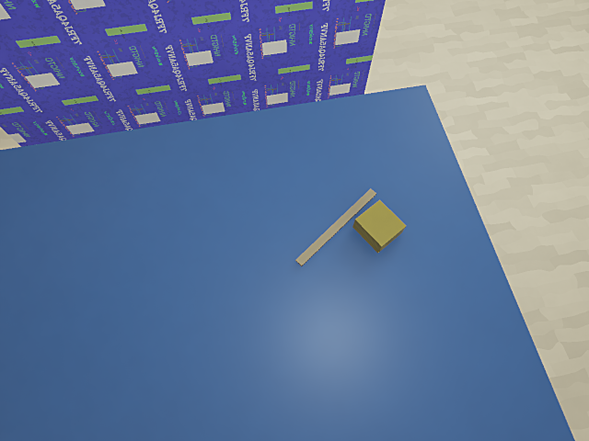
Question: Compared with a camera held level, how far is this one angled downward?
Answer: 66°

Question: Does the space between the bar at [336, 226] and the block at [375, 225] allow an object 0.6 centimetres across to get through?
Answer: yep

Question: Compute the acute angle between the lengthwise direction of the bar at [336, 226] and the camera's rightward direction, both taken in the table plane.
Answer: 45°

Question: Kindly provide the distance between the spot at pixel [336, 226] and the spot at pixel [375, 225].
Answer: 6.0 centimetres

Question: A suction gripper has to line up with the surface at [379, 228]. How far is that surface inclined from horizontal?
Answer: 0°

